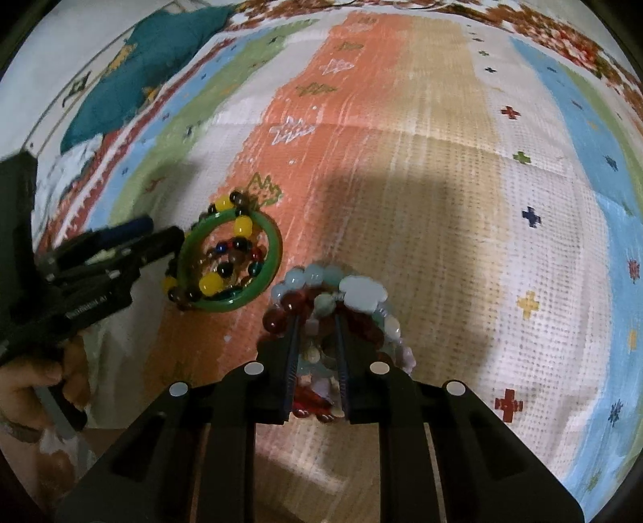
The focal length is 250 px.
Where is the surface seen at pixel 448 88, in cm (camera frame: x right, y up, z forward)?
(12.5, 17.1, 17.2)

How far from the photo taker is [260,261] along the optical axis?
146 millimetres

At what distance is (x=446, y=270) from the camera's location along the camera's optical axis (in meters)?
0.12

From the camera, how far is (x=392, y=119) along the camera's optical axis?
169 millimetres

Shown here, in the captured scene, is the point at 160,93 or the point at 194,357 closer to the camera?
the point at 194,357

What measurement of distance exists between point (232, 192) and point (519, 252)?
0.627 ft

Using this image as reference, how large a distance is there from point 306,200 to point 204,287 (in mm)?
84

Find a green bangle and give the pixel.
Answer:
[230,263]

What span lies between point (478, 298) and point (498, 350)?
0.103 feet

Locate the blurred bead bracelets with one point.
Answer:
(353, 293)

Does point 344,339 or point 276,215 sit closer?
point 344,339

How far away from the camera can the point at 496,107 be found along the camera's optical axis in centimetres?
15.2

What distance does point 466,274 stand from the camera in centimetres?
11.8

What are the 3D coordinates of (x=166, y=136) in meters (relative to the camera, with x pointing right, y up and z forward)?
(-0.210, 0.174, 0.256)

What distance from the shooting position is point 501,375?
0.09m

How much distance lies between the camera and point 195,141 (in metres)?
0.22

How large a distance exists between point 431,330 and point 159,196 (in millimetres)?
257

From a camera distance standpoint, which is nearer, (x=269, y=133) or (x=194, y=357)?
(x=194, y=357)

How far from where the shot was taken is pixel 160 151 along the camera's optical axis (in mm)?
243
